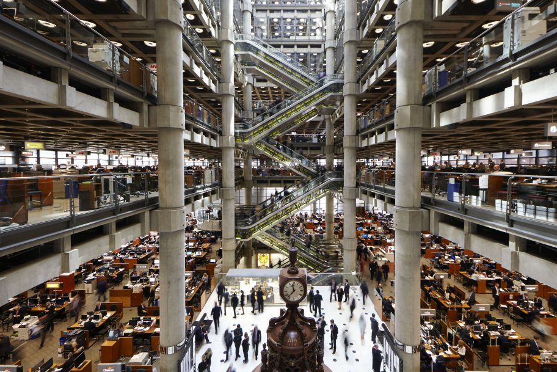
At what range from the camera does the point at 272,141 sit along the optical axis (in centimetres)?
2136

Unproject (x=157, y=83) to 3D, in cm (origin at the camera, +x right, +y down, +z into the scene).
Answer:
(-349, -296, 954)

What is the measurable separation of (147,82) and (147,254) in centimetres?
1772

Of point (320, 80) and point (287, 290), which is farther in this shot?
point (320, 80)

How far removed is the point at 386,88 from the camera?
1791 cm

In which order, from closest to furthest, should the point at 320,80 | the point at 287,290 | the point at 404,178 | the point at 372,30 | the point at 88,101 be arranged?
the point at 287,290
the point at 88,101
the point at 404,178
the point at 372,30
the point at 320,80

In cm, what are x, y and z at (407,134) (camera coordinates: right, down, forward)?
(387, -154, 954)

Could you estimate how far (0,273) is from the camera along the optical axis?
224 inches

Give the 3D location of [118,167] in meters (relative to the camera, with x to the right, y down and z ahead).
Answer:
(-7.71, -0.91, 15.90)

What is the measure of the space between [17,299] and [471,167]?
24759 mm

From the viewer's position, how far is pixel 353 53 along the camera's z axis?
18.5 metres

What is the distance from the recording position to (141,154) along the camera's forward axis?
32435mm

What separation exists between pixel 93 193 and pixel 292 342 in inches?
231

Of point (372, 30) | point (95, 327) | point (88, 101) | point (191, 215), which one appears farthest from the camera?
point (191, 215)

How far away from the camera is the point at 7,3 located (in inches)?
187

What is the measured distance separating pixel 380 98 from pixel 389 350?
1537 cm

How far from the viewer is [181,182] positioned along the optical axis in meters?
9.88

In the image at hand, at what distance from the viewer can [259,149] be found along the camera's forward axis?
21228 millimetres

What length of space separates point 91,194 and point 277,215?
44.0 ft

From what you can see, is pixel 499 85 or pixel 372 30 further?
pixel 372 30

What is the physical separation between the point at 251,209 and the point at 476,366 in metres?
14.3

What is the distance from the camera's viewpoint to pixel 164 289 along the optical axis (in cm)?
982

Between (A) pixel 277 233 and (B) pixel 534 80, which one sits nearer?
(B) pixel 534 80
